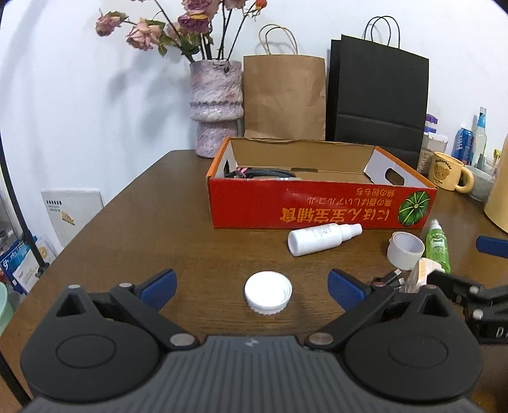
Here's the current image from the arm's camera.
Pick the farther one: the green spray bottle @ 437,246 or the yellow bear mug @ 448,171. -> The yellow bear mug, I'd say.
Pick the farther one: the red cardboard box @ 317,203 or the black paper bag @ 377,101. -> The black paper bag, I'd say.
Pick the farther one: the white cap @ 268,292 or the brown paper bag @ 284,98. -> The brown paper bag, I'd say.
What's the camera's distance to the white spray bottle @ 321,238? (Unit: centimetres) -> Estimated at 25.0 cm.
